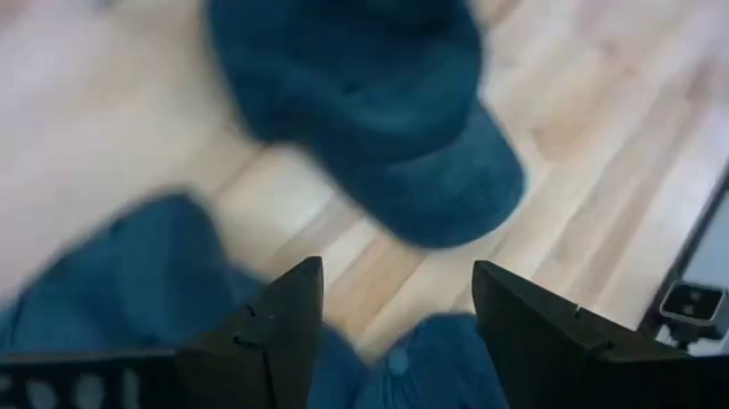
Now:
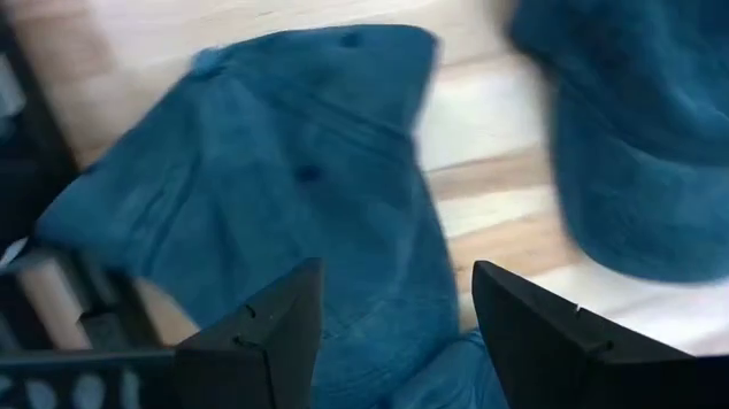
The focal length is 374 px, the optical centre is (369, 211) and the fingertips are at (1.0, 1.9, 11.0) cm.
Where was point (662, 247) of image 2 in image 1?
[457, 214]
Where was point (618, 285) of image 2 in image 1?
[467, 253]
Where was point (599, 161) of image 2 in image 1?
[376, 184]
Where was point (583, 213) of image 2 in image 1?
[401, 221]
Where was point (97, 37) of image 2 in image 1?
out of view
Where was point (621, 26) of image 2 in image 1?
[312, 100]
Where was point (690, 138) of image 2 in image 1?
[410, 140]
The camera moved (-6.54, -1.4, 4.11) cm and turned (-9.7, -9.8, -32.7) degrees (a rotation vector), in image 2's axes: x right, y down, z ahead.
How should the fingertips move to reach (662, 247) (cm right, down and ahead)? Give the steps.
In image 1: (457, 214)
Lens distortion: small
With the camera's turn undone = (457, 214) rotated by (9.7, 9.8, 32.7) degrees = (526, 221)
Parallax in x = 526 - 662 = -136 px
Pixels from centre = 526 - 369 = 157 px
Depth = (focal length × move right - pixels from centre × move ahead) / parallax = (374 × (-6.54) - 157 × 4.11) / (-136) = (-2445.96 - 645.27) / (-136) = -3091.23 / (-136) = 22.7 cm
Right of the camera ≈ 18.1 cm
Down from the camera ≈ 2.3 cm
Offset = (right, down, depth) - fingertips = (18.1, 2.3, 22.7) - (1.0, 1.9, 11.0) = (17.1, 0.4, 11.7) cm
Would the fingertips close on that exact spot? no
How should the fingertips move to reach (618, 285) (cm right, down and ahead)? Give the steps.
In image 1: (467, 253)
Lens distortion: small
With the camera's turn undone = (467, 253) rotated by (9.7, 9.8, 32.7) degrees = (511, 260)
Parallax in x = 511 - 618 = -107 px
Pixels from centre = 511 - 369 = 142 px
Depth = (focal length × move right - pixels from centre × move ahead) / parallax = (374 × (-6.54) - 142 × 4.11) / (-107) = (-2445.96 - 583.62) / (-107) = -3029.58 / (-107) = 28.3 cm
Right of the camera ≈ 19.1 cm
Down from the camera ≈ 5.7 cm
Offset = (right, down, depth) - fingertips = (19.1, 5.7, 28.3) - (1.0, 1.9, 11.0) = (18.1, 3.8, 17.3) cm
Would the fingertips close on that exact spot? no
